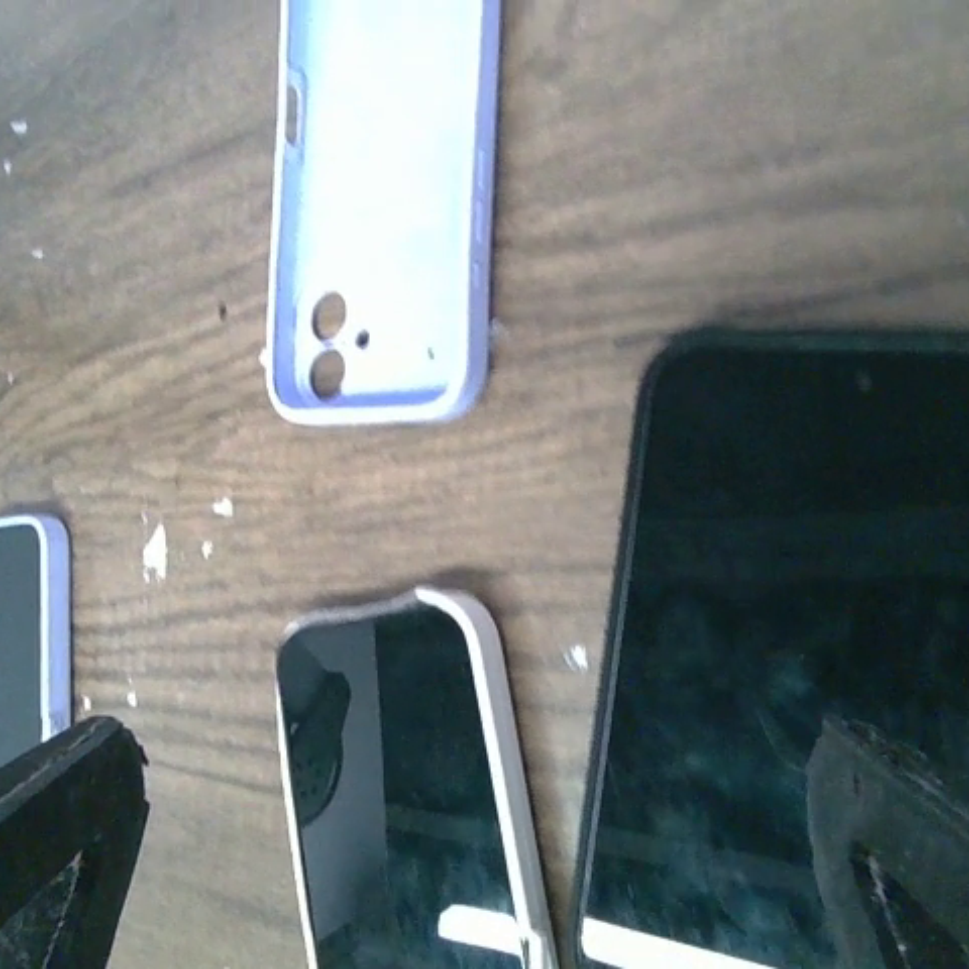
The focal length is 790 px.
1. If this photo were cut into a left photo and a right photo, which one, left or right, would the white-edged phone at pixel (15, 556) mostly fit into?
Left
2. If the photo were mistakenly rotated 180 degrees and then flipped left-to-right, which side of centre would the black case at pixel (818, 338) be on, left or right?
Right
